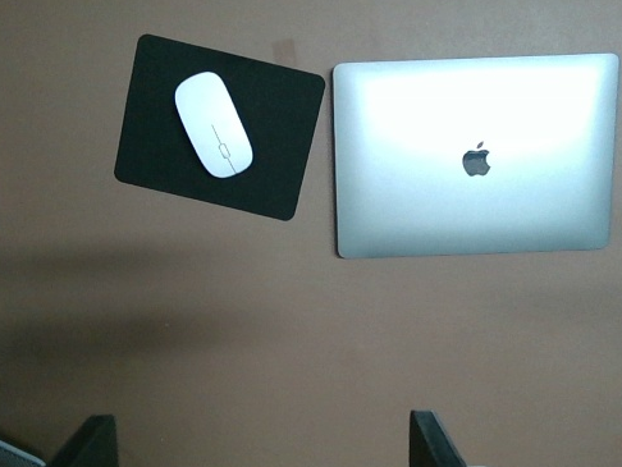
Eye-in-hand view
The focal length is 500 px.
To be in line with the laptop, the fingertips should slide 19 cm right.
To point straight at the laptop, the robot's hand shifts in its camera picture up.
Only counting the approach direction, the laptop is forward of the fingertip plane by 38 cm.
